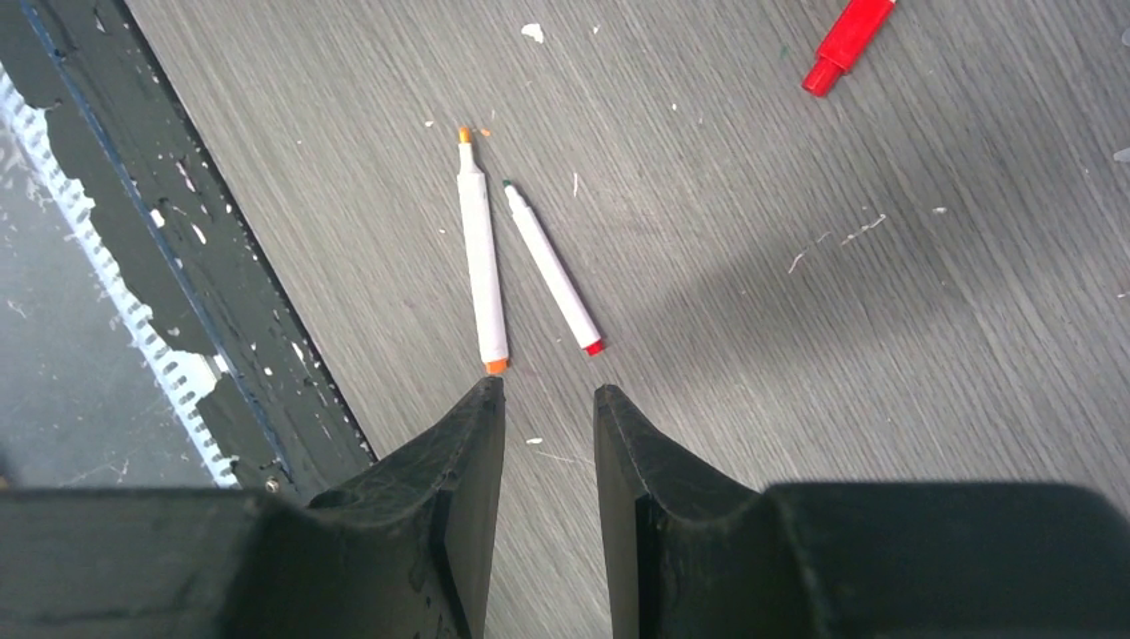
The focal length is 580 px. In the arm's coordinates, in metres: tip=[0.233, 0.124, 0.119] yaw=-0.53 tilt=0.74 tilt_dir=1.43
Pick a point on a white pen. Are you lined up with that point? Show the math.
White pen: at (555, 276)
Spot straight below the gripper: (633, 321)
Error right in the picture ≈ -0.034 m
Error up in the picture ≈ 0.019 m
Picture right, in the arm's axes = (cos(yaw), sin(yaw)) = (cos(-0.53), sin(-0.53)) = (0.863, -0.506)
Picture up, in the arm's axes = (-sin(yaw), cos(yaw)) = (0.506, 0.863)
Move = error right × picture right + error up × picture up = -0.034 × (0.863, -0.506) + 0.019 × (0.506, 0.863) = (-0.020, 0.034) m
Goal = tip + move = (0.233, 0.124) + (-0.020, 0.034) = (0.213, 0.158) m
Length of the move = √((-0.020)² + 0.034²) = 0.039 m
Lined up (within 0.02 m)? 0.039 ≥ 0.02, so no
